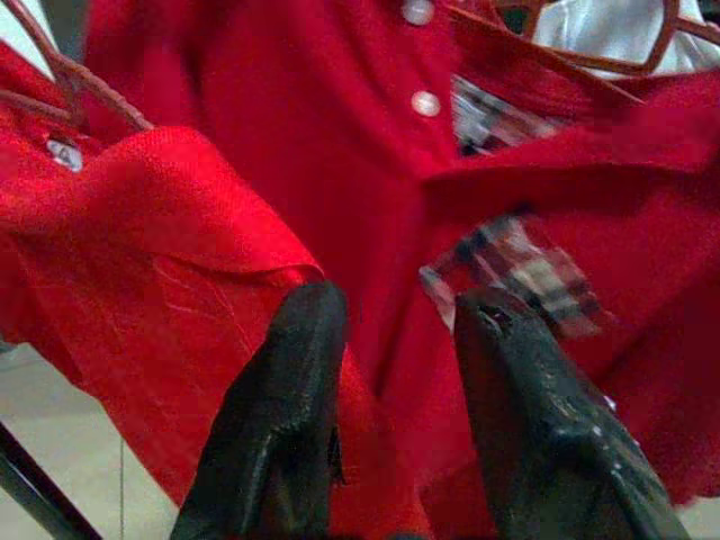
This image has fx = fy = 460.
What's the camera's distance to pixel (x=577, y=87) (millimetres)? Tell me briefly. Estimated at 215 mm.
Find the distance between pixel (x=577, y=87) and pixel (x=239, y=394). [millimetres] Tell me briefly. 218 mm
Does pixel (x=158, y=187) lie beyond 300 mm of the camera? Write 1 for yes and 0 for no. 0
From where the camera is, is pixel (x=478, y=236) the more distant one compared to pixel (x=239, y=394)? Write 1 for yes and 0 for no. 1
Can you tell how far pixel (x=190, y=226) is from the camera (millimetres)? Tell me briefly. Somewhere near 115 mm.
